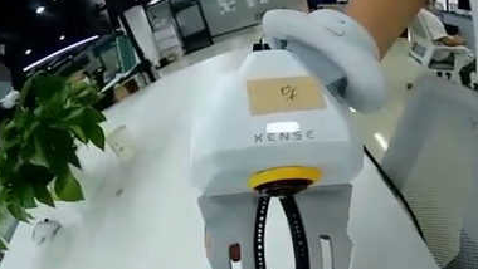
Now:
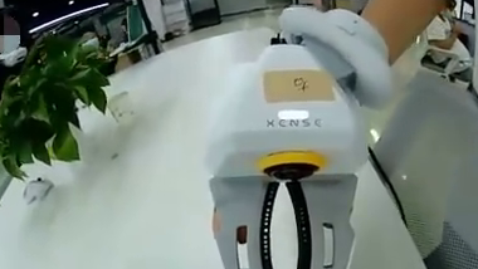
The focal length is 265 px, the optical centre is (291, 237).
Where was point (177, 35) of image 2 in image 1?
[172, 60]
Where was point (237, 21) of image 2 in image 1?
[228, 41]
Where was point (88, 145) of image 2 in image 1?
[91, 183]
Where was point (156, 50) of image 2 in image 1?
[152, 78]
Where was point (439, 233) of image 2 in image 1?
[456, 242]
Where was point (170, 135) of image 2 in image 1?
[172, 166]
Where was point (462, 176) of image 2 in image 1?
[475, 181]
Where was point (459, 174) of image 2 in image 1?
[472, 179]
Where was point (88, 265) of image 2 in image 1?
out of view
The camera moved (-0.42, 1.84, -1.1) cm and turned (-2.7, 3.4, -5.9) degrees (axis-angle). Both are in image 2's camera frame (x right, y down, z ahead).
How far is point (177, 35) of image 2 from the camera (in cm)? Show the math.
Match in image 1: (172, 60)
Lens distortion: too large to triangulate
Depth ≈ 413.4 cm
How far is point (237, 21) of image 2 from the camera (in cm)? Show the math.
Match in image 1: (228, 41)
Lens distortion: too large to triangulate
Depth ≈ 418.5 cm
